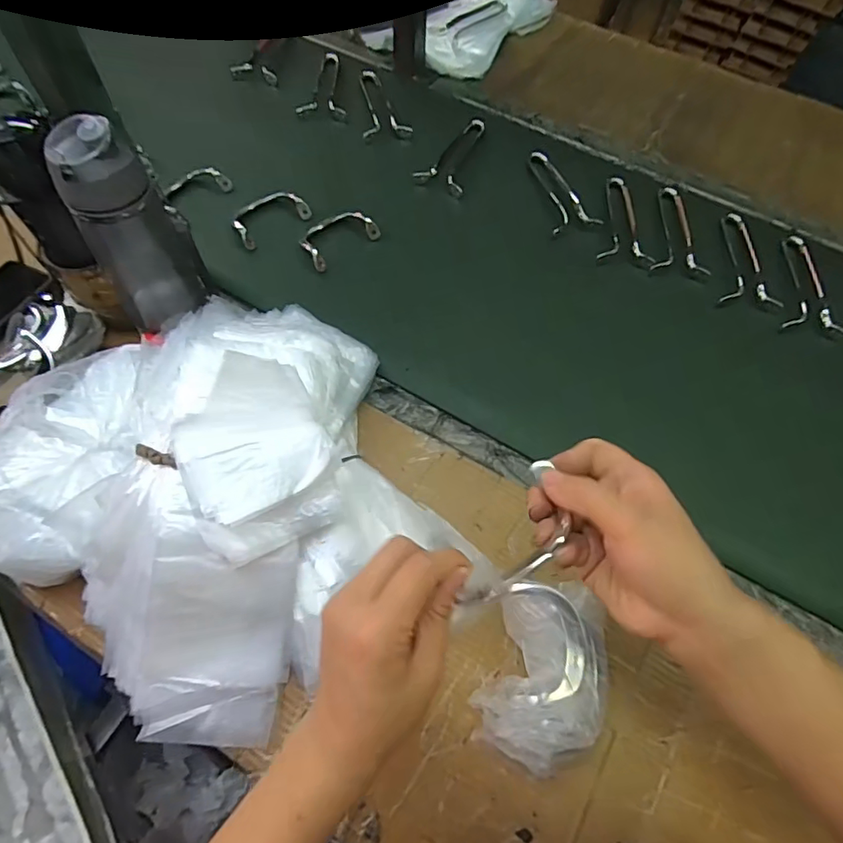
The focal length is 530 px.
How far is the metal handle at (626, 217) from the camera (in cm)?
70.7
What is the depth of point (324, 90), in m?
0.812
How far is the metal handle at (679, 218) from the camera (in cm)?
70.6
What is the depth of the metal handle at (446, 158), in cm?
76.0
